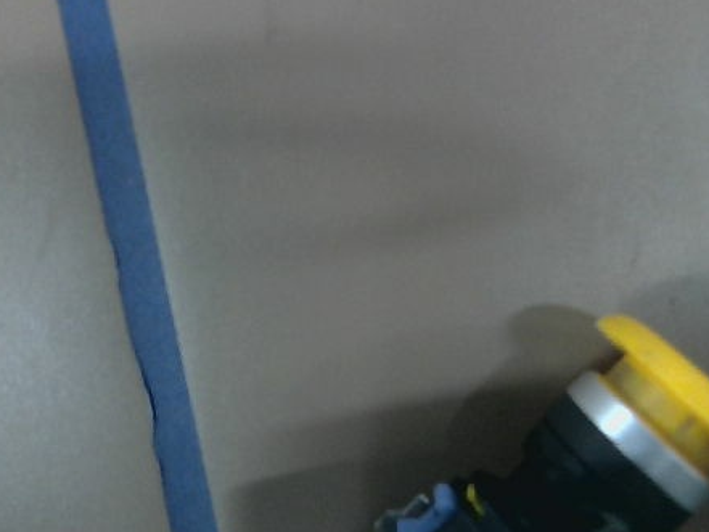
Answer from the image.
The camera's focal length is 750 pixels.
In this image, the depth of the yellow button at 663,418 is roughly 12.4 cm.
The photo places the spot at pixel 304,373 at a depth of 15.4 cm.
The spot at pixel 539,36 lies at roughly 14.8 cm from the camera.
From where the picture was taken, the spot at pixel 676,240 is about 14.9 cm away.
